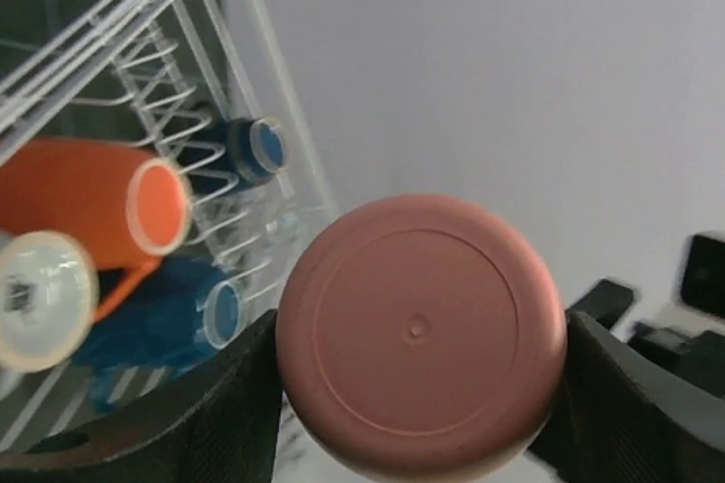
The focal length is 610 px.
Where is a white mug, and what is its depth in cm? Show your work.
Pixel: (19, 295)
Edge pixels: (19, 236), (19, 371)
Size in the image = 371 - 236 = 135 px
Actual size ≈ 6.2 cm
Distance = focal length × actual size / size in the image = 610 × 6.2 / 135 = 28.0 cm
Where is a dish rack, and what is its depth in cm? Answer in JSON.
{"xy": [175, 53], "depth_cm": 57.7}
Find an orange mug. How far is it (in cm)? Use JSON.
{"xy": [108, 195], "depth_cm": 33.0}
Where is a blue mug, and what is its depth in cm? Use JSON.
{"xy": [181, 315], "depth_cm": 38.5}
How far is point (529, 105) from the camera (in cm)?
67.8
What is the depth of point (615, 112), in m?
0.662
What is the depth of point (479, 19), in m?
0.671
